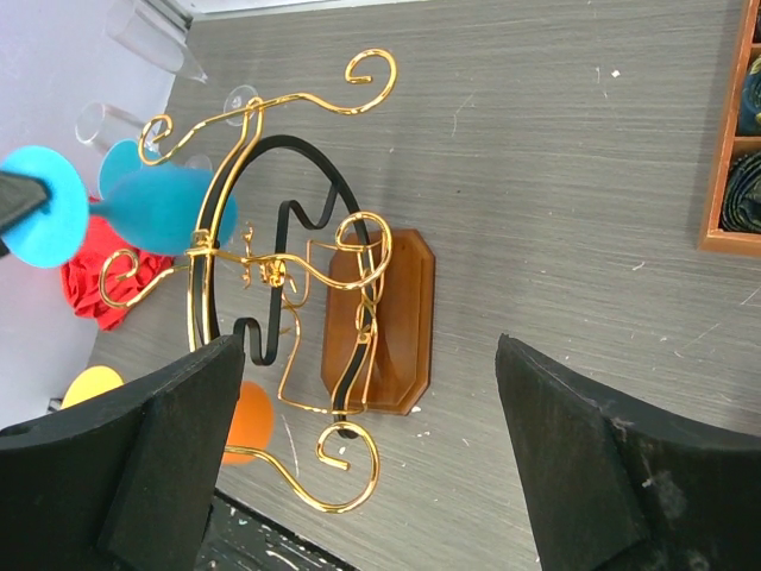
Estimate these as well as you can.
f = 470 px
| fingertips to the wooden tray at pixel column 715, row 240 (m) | 0.387 |
